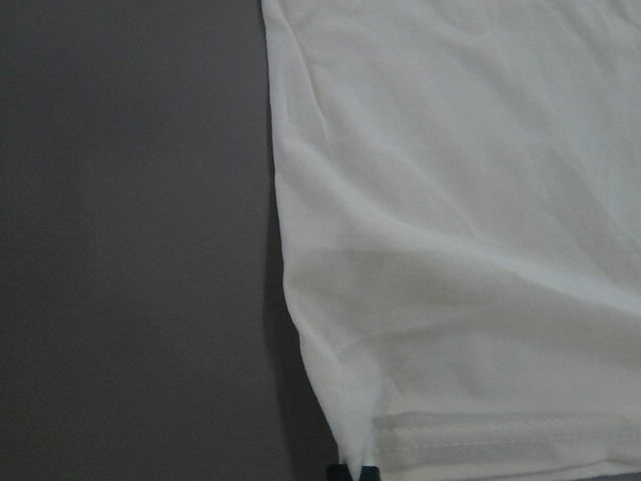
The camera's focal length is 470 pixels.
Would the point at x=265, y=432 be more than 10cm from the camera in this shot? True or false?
true

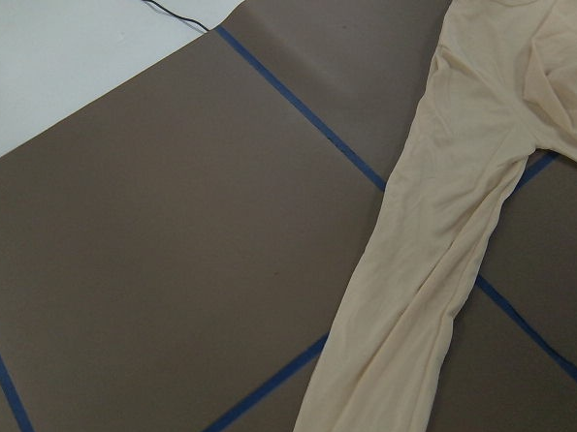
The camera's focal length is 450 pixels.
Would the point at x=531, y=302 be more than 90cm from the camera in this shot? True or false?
false

